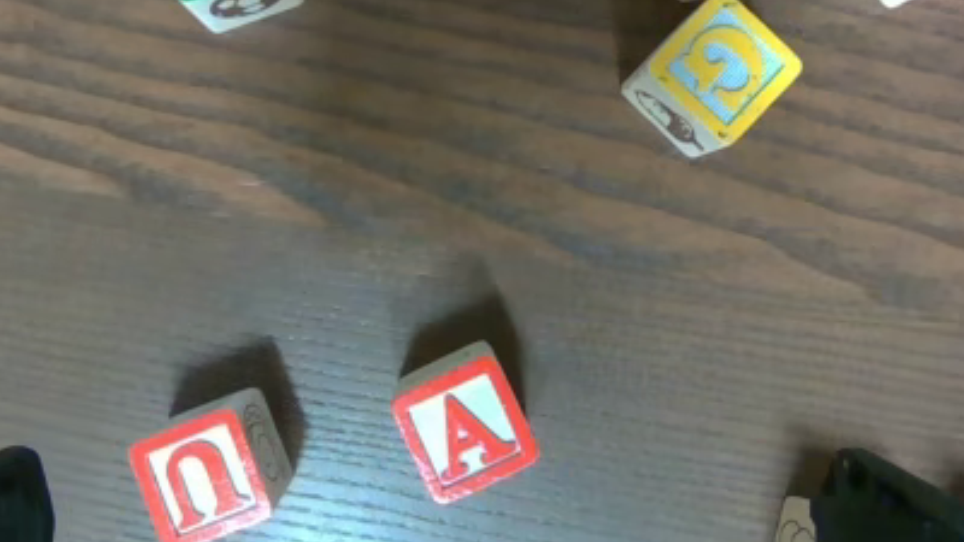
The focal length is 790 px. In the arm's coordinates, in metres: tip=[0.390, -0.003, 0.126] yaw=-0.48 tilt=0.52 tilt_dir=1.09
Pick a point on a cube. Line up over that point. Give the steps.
Cube: at (459, 432)
Where the gripper would land: (421, 373)
Error right in the image ≈ 0.010 m
Error up in the image ≈ -0.014 m
Image right, in the arm's axes = (cos(yaw), sin(yaw)) = (cos(-0.48), sin(-0.48)) = (0.887, -0.462)
Image up, in the arm's axes = (-sin(yaw), cos(yaw)) = (0.462, 0.887)
Move = error right × image right + error up × image up = 0.010 × (0.887, -0.462) + (-0.014) × (0.462, 0.887) = (0.002, -0.017) m
Goal = tip + move = (0.390, -0.003) + (0.002, -0.017) = (0.392, -0.020) m
Distance to move = √(0.002² + (-0.017)²) = 0.017 m
Lined up before moving (within 0.02 m)? 0.017 < 0.02, so yes
